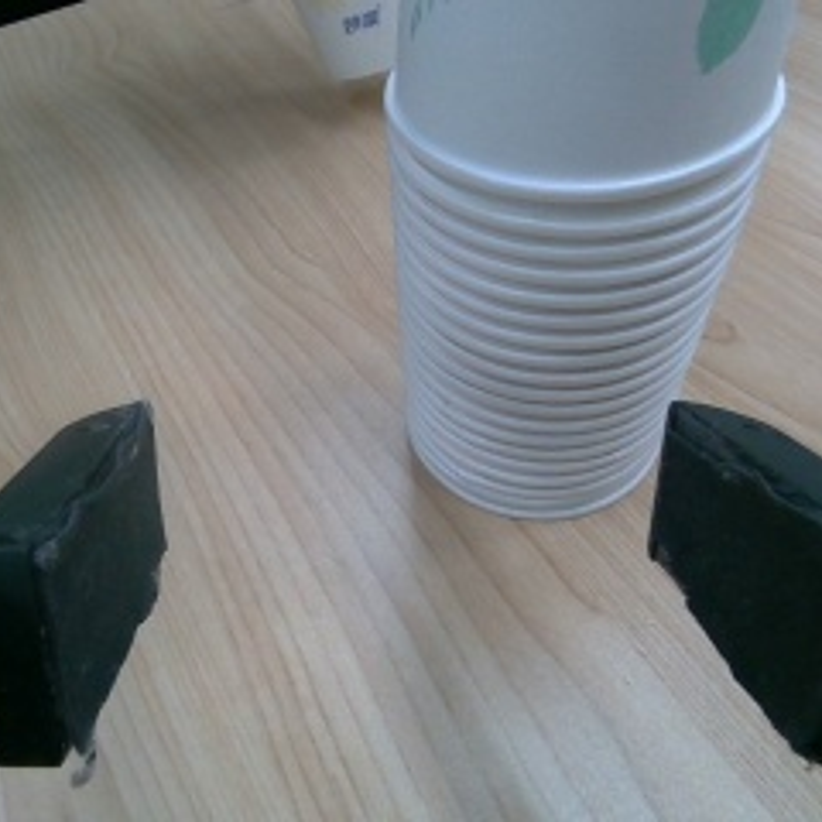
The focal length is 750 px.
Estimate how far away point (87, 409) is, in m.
0.238
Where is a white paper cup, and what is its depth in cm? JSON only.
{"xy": [563, 90], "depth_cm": 11.1}
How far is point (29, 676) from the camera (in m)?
0.069
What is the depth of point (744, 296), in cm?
24.1
